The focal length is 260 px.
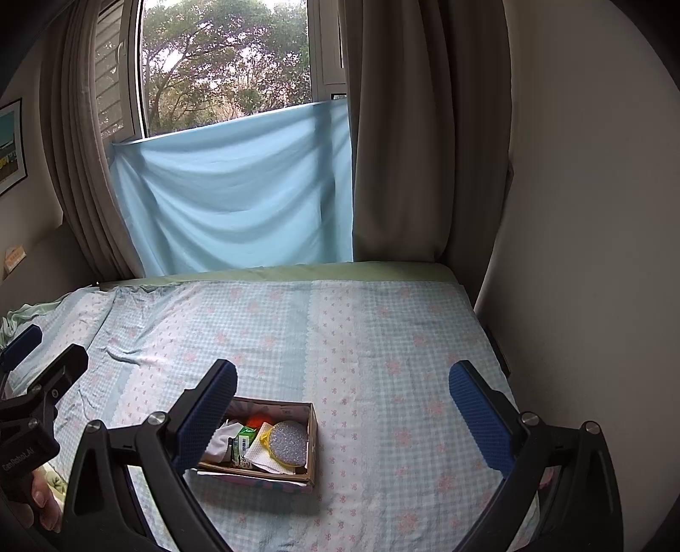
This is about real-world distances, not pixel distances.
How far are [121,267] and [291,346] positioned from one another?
3.723 ft

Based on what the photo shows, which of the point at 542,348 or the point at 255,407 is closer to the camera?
the point at 255,407

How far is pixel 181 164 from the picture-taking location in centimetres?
94.4

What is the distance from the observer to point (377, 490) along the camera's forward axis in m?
0.424

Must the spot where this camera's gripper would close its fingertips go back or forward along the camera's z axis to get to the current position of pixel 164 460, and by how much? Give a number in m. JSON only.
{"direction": "back", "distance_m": 0.081}

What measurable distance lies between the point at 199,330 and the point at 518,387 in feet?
3.717

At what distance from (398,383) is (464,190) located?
2.304ft

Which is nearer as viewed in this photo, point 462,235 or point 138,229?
point 462,235

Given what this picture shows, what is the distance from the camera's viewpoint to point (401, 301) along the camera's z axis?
33.57 inches

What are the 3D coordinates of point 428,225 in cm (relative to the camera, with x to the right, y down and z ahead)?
(32.4, -24.2, 90.6)

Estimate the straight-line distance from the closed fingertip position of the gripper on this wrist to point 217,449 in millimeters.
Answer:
490

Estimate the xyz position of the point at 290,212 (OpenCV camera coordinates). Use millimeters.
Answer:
(-226, -359, 1137)

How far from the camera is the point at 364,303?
0.855 metres

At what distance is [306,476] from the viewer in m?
0.384

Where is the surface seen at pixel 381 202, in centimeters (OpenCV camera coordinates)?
(14.9, -31.8, 89.3)

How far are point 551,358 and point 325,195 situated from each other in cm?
106.9

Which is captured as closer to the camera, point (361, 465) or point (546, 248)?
point (361, 465)

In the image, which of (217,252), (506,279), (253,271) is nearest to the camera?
(506,279)

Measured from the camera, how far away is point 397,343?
728 mm

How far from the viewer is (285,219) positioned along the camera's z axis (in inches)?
45.58

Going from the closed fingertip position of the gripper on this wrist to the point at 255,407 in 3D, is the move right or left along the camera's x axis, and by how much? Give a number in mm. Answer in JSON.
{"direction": "left", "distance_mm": 191}

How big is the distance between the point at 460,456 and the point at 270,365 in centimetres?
54.6

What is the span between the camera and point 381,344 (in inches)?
28.81

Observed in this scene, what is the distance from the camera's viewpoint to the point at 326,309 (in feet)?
2.776

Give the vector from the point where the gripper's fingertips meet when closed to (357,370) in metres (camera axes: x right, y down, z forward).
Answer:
(0.045, 0.175, 0.540)

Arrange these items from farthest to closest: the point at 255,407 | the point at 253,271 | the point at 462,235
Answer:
the point at 253,271 > the point at 462,235 > the point at 255,407

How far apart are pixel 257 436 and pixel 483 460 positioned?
0.507m
